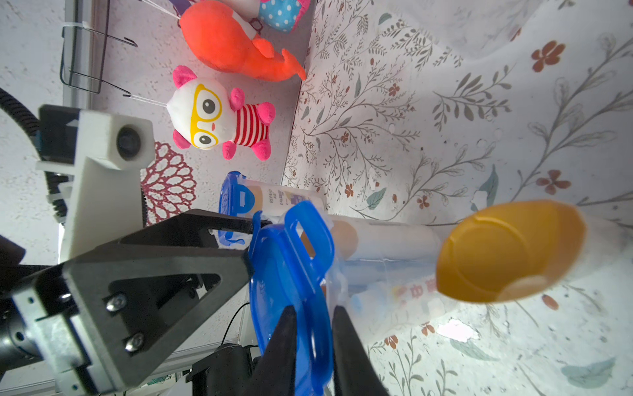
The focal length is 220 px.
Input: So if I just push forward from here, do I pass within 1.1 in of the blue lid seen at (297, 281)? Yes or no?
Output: yes
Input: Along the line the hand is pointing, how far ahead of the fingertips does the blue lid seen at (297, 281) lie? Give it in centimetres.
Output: 0.9
